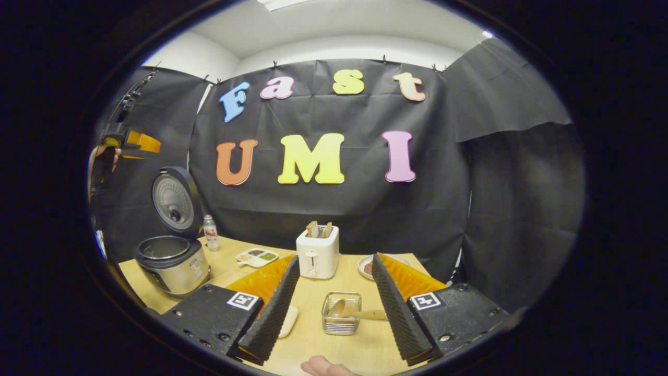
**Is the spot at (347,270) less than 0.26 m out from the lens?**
No

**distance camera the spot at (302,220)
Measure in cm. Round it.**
83 cm.

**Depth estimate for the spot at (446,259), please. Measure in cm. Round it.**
It's about 76 cm away.

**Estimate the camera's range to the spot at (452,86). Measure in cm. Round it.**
Depth: 65 cm.

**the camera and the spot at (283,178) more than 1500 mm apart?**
No

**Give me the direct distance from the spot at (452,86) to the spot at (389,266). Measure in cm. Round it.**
121 cm

